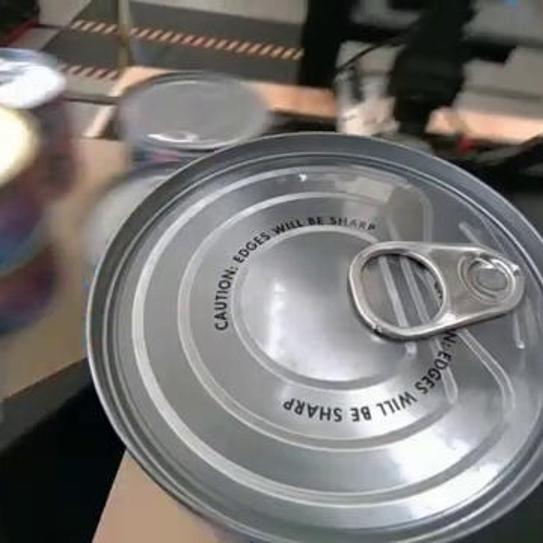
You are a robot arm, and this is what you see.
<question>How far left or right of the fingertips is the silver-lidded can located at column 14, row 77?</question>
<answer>left: 16.4 cm</answer>
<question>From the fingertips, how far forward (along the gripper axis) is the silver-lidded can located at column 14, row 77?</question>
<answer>roughly 20.6 cm</answer>
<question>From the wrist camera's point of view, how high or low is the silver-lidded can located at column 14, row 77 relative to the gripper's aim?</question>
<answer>up: 6.8 cm</answer>
